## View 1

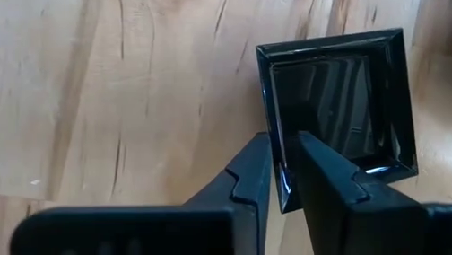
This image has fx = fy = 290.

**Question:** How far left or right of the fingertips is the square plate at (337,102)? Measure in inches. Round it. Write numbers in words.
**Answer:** Right one inch.

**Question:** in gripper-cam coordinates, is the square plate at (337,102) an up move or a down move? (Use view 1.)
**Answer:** Up.

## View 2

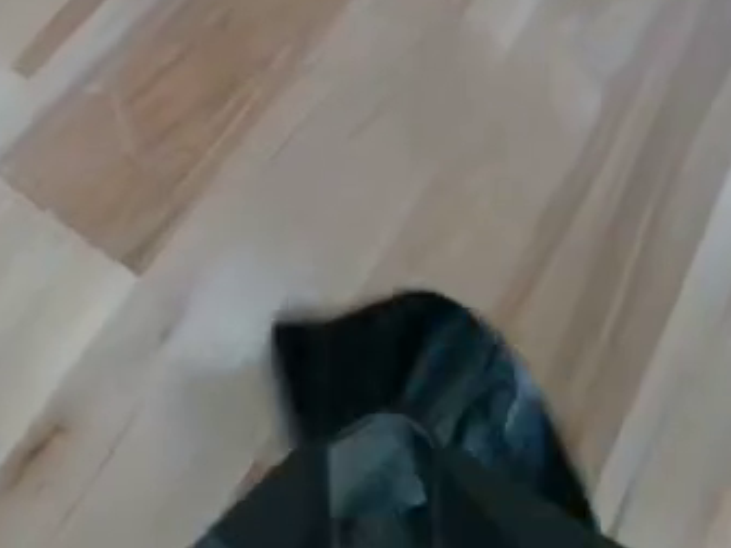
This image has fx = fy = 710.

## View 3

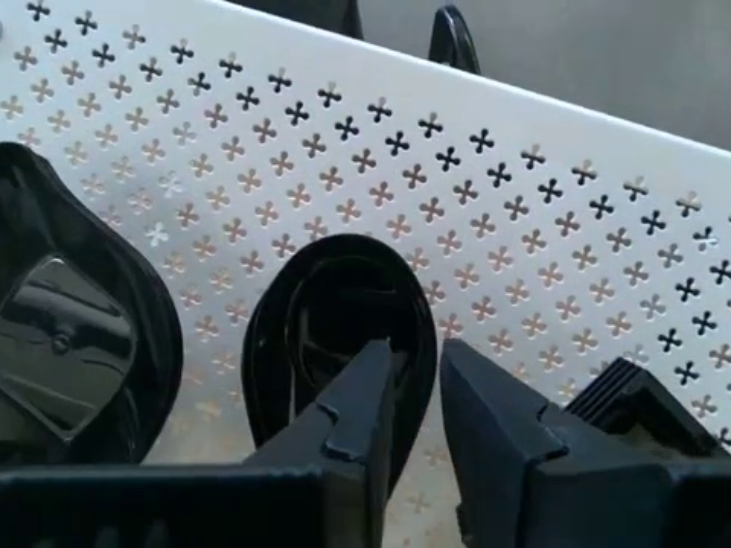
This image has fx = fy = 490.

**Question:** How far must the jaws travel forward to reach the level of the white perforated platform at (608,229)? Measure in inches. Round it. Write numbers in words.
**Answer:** Two inches.

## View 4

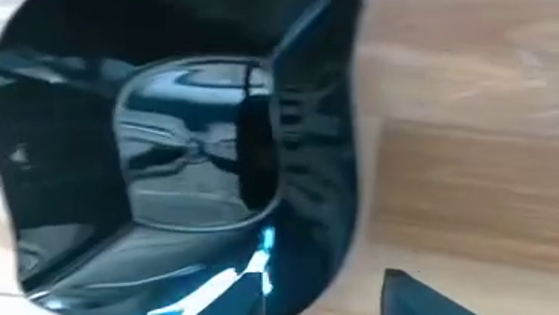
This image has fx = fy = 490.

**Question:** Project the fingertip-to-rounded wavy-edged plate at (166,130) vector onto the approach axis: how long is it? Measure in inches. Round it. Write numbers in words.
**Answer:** One inch.

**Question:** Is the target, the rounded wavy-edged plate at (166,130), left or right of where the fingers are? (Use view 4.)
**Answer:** Left.

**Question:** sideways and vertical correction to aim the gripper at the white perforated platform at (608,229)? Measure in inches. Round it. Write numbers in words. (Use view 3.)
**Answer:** Right two inches and up one inch.

